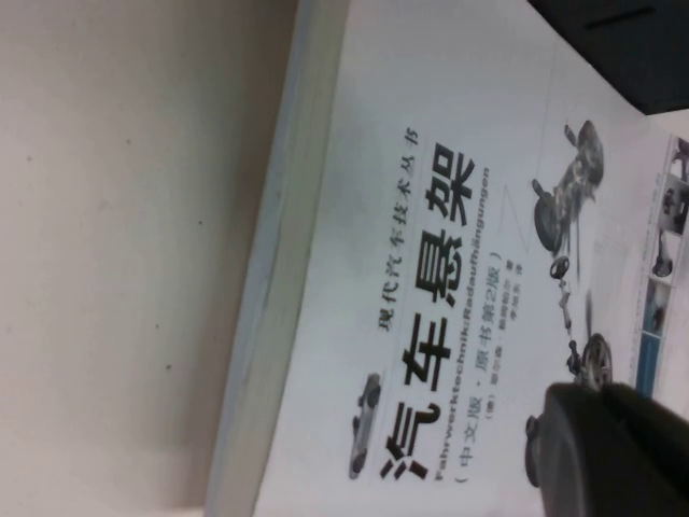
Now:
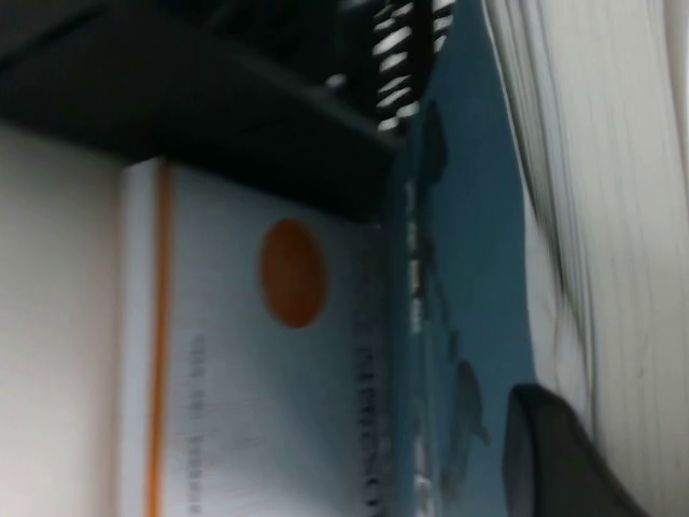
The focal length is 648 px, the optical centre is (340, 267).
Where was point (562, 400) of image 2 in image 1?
on the gripper
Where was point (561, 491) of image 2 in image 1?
on the gripper
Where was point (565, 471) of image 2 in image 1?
on the gripper
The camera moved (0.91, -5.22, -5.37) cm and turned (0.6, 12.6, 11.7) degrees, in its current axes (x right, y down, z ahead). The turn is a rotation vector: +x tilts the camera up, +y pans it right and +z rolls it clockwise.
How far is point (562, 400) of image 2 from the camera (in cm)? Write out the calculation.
Same point in image 1: it moves with the camera, so can't triangulate
Estimated depth ~ 10.3 cm
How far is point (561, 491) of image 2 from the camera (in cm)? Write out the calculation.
Same point in image 1: it moves with the camera, so can't triangulate
Estimated depth ~ 7.8 cm
